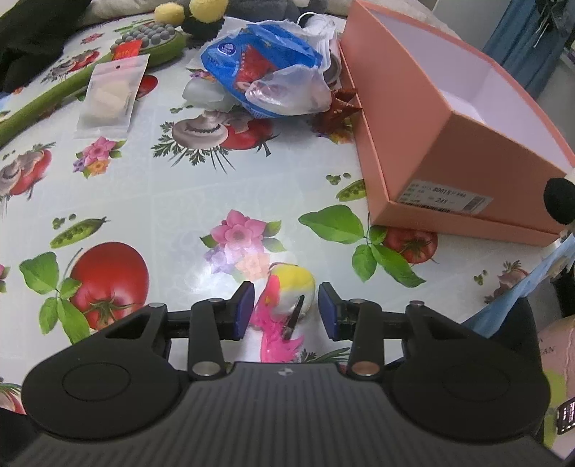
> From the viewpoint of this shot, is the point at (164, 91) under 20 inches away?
Yes
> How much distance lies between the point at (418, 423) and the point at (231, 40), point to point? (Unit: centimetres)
33.9 centimetres
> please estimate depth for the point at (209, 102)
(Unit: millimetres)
259 millimetres
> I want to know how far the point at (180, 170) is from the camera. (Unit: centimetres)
22.0 centimetres
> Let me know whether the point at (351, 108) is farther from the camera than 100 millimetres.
Yes
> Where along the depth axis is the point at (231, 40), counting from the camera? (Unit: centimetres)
24.3 centimetres
